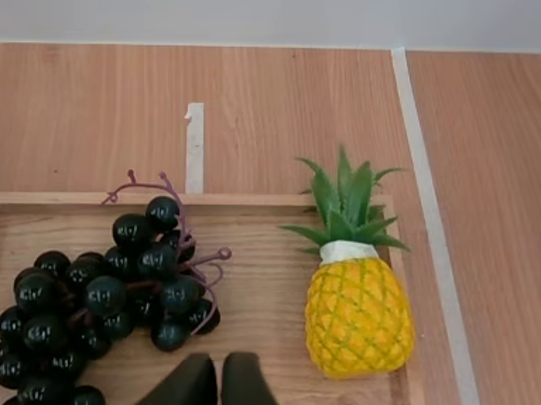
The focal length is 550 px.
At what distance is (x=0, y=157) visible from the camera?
0.38m

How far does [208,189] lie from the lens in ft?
1.24

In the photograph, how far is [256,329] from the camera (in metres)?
0.32

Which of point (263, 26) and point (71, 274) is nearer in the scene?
point (71, 274)

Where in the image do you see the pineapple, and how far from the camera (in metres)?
(358,311), 0.274 metres

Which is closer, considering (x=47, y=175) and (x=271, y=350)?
(x=271, y=350)

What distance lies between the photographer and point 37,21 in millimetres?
417

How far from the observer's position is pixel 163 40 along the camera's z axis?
17.24 inches

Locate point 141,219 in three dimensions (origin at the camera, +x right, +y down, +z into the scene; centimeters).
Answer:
(-6.9, 0.9, 29.7)

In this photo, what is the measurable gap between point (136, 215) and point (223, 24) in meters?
0.20

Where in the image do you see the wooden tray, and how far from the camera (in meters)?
[41,201], 0.338 meters

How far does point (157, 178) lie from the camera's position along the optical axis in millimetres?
379

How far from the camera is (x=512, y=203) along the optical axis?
15.22 inches

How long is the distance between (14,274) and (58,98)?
14.2 centimetres

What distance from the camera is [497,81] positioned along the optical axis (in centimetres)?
44.3

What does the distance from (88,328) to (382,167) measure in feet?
0.74

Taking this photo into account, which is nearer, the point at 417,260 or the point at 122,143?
the point at 417,260

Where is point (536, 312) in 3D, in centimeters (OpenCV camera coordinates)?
(17.2, 7.1, 34.8)

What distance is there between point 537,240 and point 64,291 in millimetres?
305
